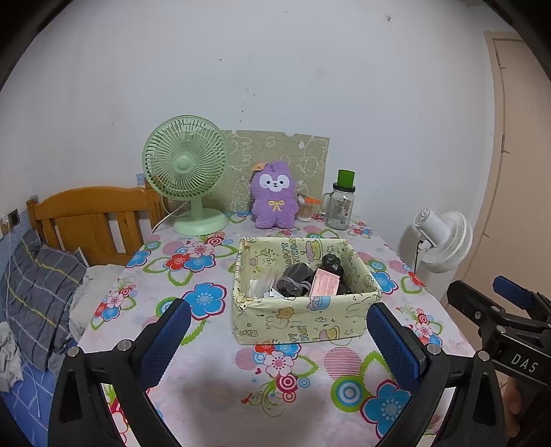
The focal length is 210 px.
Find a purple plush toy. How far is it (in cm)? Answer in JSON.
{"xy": [274, 196], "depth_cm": 61.1}
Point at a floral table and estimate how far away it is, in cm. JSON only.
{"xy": [214, 371], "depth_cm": 23.4}
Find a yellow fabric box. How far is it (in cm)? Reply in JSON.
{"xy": [303, 322], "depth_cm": 25.8}
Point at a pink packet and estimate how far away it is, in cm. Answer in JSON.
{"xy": [325, 284], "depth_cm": 30.3}
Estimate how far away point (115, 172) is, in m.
0.594
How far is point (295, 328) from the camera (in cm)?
26.3
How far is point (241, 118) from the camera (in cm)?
59.5
